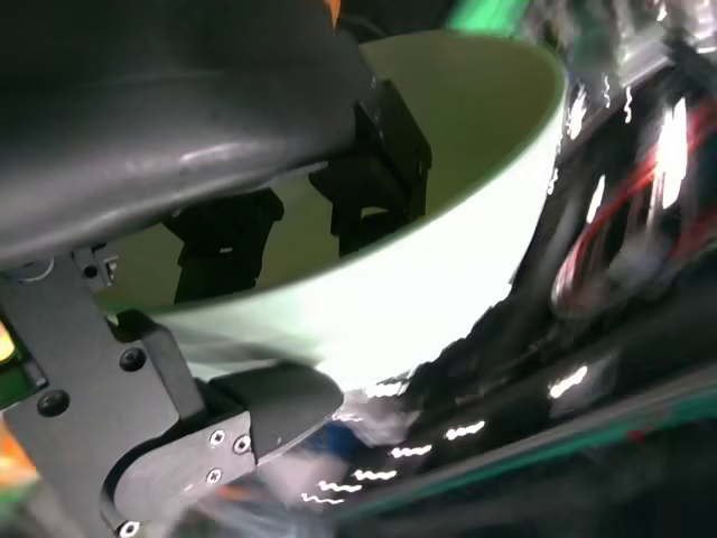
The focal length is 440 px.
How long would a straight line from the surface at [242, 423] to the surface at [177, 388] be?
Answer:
About 1.6 cm.
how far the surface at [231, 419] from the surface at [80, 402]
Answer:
That's roughly 2.8 cm.
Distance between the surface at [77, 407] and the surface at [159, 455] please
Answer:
Straight line: 1.8 cm.
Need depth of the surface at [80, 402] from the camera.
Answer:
7.2 cm from the camera.
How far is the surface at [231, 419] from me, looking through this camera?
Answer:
Maybe 9.0 cm.
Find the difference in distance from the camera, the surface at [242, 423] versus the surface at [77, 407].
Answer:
My estimate is 2.1 cm.
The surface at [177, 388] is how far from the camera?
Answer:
The depth is 8.4 cm.
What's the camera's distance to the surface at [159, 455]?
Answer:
Its depth is about 8.1 cm.
